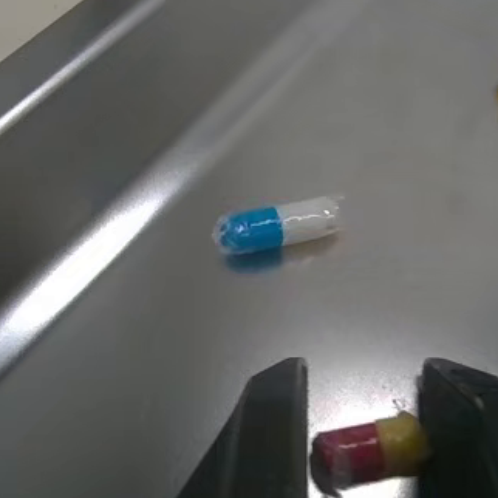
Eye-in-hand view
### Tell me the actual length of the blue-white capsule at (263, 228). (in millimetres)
Maybe 24 millimetres.

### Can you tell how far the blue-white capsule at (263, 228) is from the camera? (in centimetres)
It's about 11.2 centimetres away.

